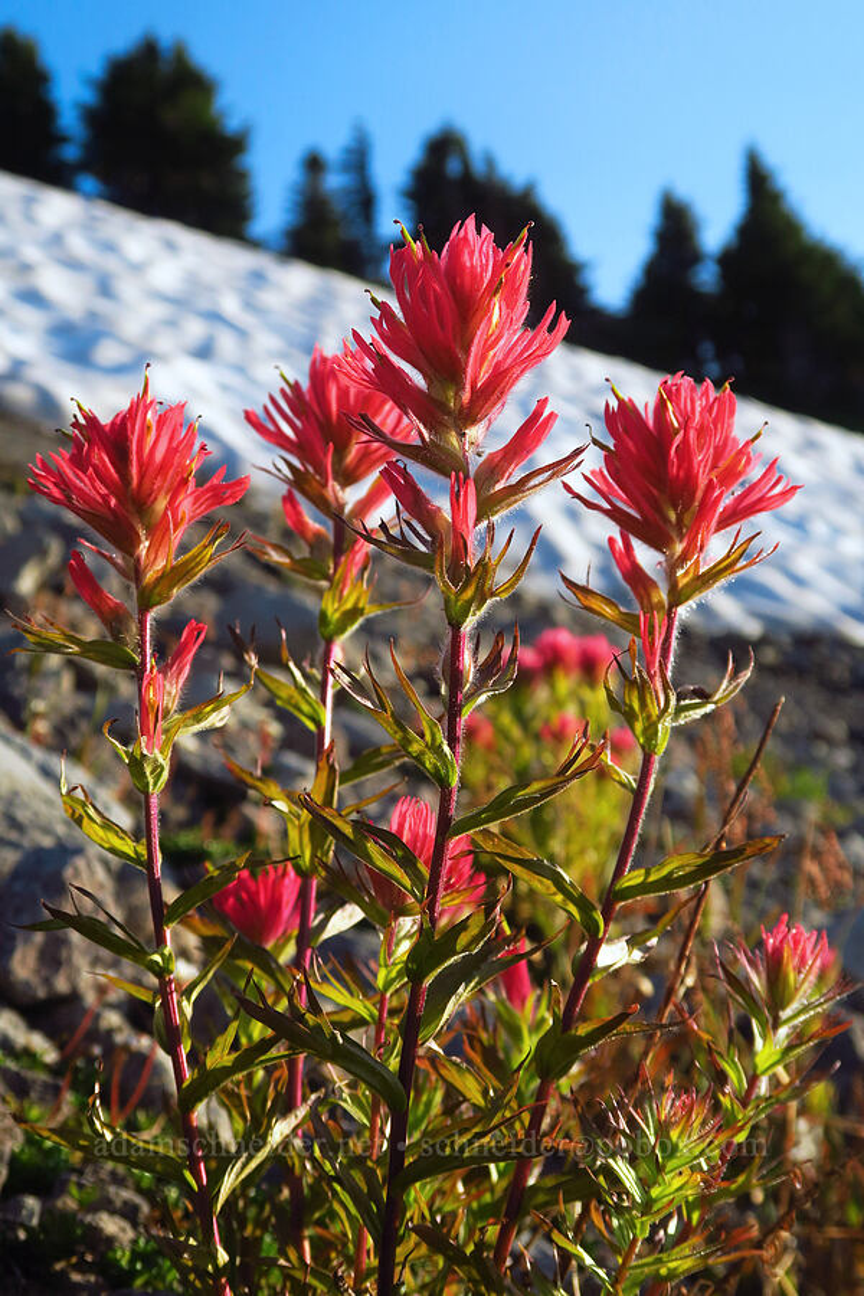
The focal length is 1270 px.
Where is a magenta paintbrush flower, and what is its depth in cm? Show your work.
Pixel: (457, 334)
Endpoints: (454, 467), (474, 219)
Span in pixels = √((474 − 454)² + (467 − 219)²) = 249 px
Actual span ≈ 6.0 cm
Distance = focal length × actual span / span in pixels = 1270 × 6.0 / 249 = 30.6 cm
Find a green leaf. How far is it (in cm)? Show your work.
Pixel: (329, 1049)
Endpoints: (238, 995), (403, 1093)
Span in pixels = √((403 − 238)² + (1093 − 995)²) = 192 px
Actual span ≈ 4.7 cm
Distance = focal length × actual span / span in pixels = 1270 × 4.7 / 192 = 31.1 cm
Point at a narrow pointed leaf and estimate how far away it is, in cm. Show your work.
Pixel: (689, 869)
Endpoints: (615, 893), (782, 838)
Span in pixels = √((782 − 615)² + (893 − 838)²) = 176 px
Actual span ≈ 4.5 cm
Distance = focal length × actual span / span in pixels = 1270 × 4.5 / 176 = 32.5 cm
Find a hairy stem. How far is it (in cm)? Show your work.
Pixel: (310, 897)
Endpoints: (304, 1254), (333, 523)
Span in pixels = √((333 − 304)² + (1254 − 523)²) = 732 px
Actual span ≈ 22.8 cm
Distance = focal length × actual span / span in pixels = 1270 × 22.8 / 732 = 39.6 cm
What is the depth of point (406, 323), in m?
0.307
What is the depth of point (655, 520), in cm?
33.7
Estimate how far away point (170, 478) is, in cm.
32.9
